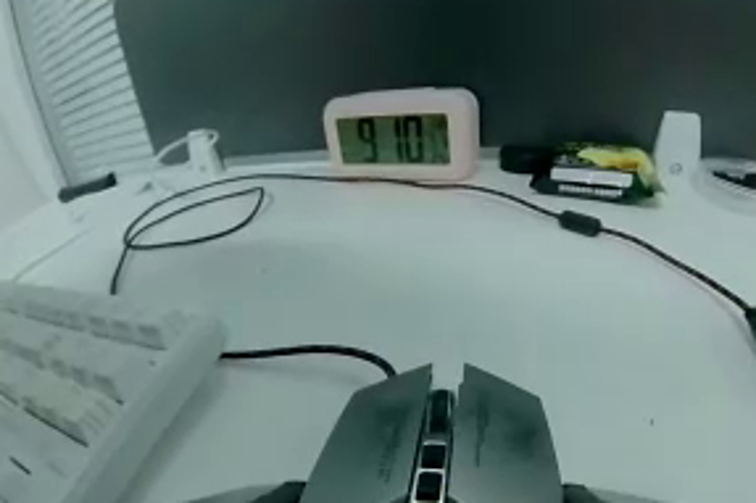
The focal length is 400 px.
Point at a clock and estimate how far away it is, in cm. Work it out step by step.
Position in the image: (385, 132)
Opposite edges: (401, 90), (401, 177)
Span in the image = 177 - 90 = 87 px
Physical span ≈ 7.5 cm
Distance from the camera = focal length × physical span / span in the image = 400 × 7.5 / 87 = 34.5 cm
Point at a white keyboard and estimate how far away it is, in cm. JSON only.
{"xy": [90, 391], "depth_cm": 11.7}
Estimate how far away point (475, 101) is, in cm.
32.1
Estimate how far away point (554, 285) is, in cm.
20.4
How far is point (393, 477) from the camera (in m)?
0.09
